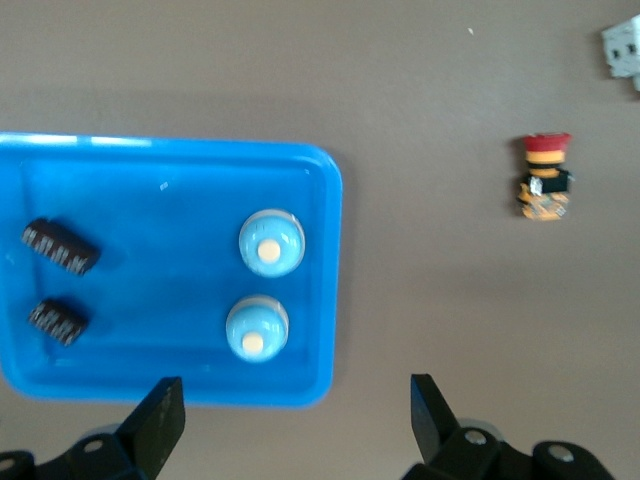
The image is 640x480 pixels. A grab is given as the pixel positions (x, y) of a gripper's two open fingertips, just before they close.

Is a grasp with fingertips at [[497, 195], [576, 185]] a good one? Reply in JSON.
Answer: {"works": true}

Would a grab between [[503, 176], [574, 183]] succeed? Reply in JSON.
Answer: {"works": true}

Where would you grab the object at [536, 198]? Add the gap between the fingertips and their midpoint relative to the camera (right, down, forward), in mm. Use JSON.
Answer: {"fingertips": [[500, 165], [576, 184]], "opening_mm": 78, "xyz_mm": [207, -64, 367]}

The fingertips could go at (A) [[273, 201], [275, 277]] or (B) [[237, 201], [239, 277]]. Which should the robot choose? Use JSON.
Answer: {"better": "A", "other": "slips"}

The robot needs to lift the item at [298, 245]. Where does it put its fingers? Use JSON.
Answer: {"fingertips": [[266, 279], [280, 200]]}

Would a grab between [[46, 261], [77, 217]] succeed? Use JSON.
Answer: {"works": true}

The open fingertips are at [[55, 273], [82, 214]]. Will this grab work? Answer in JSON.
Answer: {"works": true}

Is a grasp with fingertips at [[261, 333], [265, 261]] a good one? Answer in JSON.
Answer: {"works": false, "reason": "finger_hits_object"}

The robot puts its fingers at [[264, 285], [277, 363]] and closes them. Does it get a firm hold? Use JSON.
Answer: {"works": true}

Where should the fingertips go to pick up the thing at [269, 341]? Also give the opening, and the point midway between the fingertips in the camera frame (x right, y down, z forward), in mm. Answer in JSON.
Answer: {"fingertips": [[218, 313], [297, 337]], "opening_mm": 83, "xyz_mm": [-65, 85, 391]}

